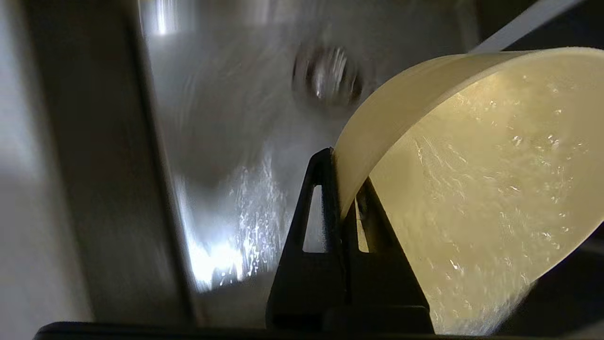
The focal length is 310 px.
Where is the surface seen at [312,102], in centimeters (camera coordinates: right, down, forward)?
(1.1, -9.3, 41.0)

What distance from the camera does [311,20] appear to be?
412 millimetres

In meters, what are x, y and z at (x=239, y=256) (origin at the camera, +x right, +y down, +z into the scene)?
(-0.080, 0.103, 0.381)

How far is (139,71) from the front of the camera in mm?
346

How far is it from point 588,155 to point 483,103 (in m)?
0.050

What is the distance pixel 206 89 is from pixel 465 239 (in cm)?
32.5

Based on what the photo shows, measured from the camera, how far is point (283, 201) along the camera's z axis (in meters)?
0.398

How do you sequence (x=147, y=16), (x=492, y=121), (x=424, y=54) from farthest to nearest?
(x=424, y=54)
(x=147, y=16)
(x=492, y=121)

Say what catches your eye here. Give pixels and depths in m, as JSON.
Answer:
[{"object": "drain", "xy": [327, 75], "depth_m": 0.416}, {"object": "yellow bowl", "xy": [472, 188], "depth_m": 0.166}]

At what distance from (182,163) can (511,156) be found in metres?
0.328

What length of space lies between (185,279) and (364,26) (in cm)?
40.4

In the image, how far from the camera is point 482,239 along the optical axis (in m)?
0.162

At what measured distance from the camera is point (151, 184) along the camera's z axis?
1.110 ft

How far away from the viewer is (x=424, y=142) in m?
0.163

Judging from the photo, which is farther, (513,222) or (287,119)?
(287,119)

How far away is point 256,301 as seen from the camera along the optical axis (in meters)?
0.381

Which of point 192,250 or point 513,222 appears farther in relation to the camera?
point 192,250

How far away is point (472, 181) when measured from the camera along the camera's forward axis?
165 mm
